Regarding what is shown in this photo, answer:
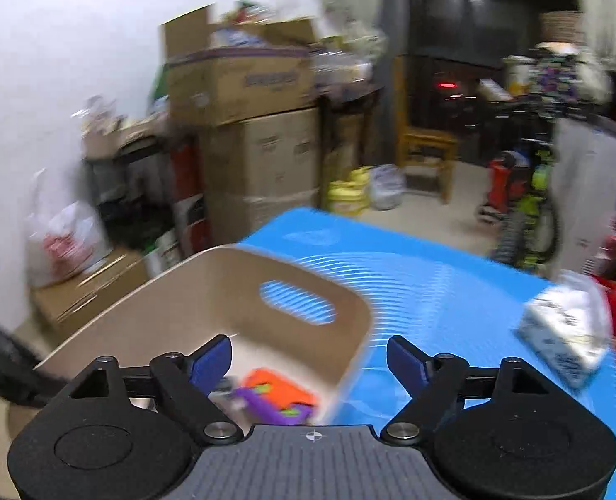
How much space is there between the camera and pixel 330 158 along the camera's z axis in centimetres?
147.6

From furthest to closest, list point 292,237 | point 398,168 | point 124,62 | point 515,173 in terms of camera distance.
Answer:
point 398,168
point 515,173
point 124,62
point 292,237

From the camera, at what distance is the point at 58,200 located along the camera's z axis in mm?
921

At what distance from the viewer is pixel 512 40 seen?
1914 millimetres

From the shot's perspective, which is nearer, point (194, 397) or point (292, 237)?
point (194, 397)

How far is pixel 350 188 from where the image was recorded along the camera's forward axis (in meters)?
1.560

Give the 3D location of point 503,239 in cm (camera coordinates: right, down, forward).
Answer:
(42.3, -3.0, 57.7)

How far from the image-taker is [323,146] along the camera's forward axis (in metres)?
1.287

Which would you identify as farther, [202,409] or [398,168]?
[398,168]

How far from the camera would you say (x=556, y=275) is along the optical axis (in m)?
1.141

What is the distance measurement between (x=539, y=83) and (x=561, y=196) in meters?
0.789

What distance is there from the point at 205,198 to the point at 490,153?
278.0cm

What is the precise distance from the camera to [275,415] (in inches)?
9.57

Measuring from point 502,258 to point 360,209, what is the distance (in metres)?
1.144

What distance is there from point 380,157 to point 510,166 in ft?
2.979

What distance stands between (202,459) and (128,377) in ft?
0.156

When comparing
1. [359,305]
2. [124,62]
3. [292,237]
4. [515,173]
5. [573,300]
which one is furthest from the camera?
[515,173]

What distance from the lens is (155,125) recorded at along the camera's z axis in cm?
91.7

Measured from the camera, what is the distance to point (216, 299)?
0.354 m

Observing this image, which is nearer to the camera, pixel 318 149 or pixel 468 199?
pixel 318 149

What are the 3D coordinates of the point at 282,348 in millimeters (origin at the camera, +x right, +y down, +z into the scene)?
(-30, 115, 350)

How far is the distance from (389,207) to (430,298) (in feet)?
4.774

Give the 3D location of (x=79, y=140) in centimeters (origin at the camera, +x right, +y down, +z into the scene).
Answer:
(-90.4, -45.3, 92.7)
